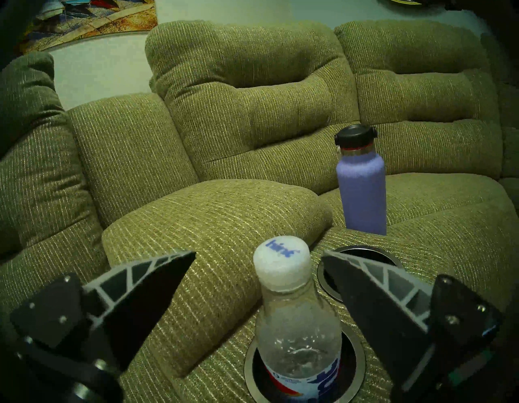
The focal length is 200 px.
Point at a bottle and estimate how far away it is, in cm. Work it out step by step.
Location: (361, 171)
Opposite edges: (338, 181), (385, 179)
Size in pixels = √((385 − 338)² + (181 − 179)²) = 47 px
Real size ≈ 6.7 cm
Distance from the camera = focal length × real size / size in pixels = 200 × 6.7 / 47 = 28.5 cm
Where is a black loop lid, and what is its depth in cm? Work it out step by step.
Location: (355, 136)
Opposite edges: (334, 137), (377, 135)
Size in pixels = √((377 − 334)² + (137 − 135)²) = 43 px
Real size ≈ 5.7 cm
Distance from the camera = focal length × real size / size in pixels = 200 × 5.7 / 43 = 26.5 cm
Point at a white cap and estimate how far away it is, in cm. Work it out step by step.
Location: (282, 259)
Opposite edges: (255, 271), (310, 256)
Size in pixels = √((310 − 255)² + (271 − 256)²) = 57 px
Real size ≈ 3.2 cm
Distance from the camera = focal length × real size / size in pixels = 200 × 3.2 / 57 = 11.2 cm
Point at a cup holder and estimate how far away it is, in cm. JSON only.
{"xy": [262, 389], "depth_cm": 14.1}
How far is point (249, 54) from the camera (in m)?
0.567
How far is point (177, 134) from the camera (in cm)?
59.0
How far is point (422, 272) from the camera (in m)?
0.208
